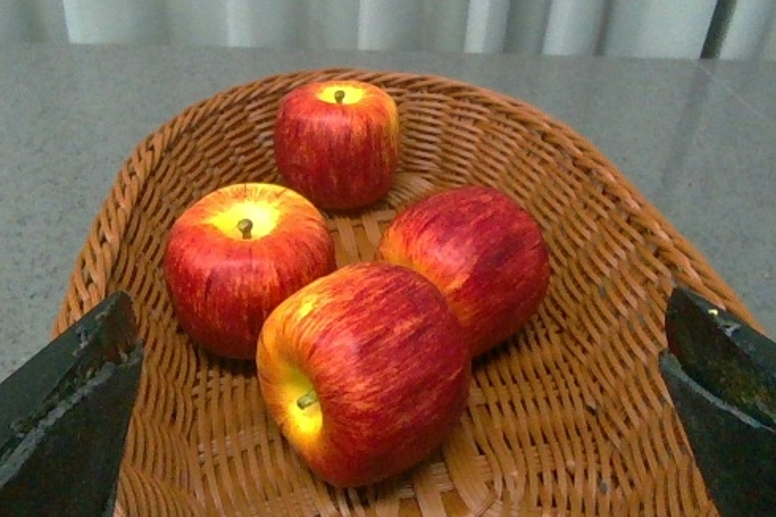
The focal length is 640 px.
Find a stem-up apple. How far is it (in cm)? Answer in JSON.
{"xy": [246, 265], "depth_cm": 23.5}
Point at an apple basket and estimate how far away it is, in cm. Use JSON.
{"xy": [572, 411], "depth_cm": 24.9}
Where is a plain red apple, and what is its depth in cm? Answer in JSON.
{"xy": [470, 262], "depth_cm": 24.0}
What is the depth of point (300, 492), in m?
0.22
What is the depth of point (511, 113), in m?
0.36
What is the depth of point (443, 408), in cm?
20.1
